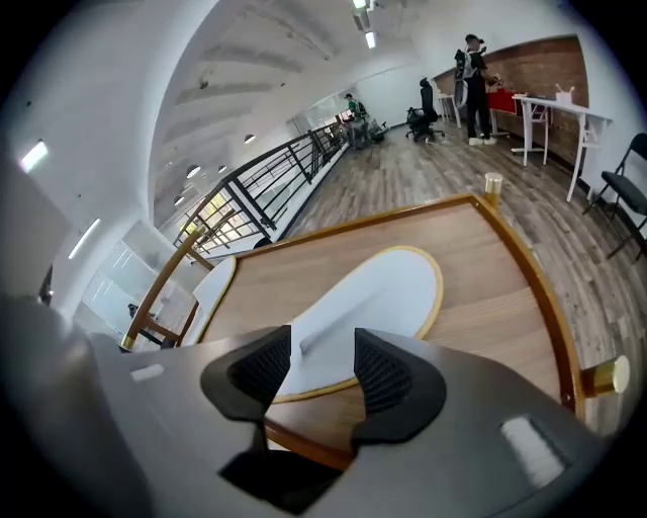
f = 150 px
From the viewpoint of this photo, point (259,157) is 1.82 metres away.
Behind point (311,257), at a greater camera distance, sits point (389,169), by 1.71 metres.
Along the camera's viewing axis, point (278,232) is 1.97 metres out.
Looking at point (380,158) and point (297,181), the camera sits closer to point (380,158).
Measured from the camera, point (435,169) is 1.45 metres away.
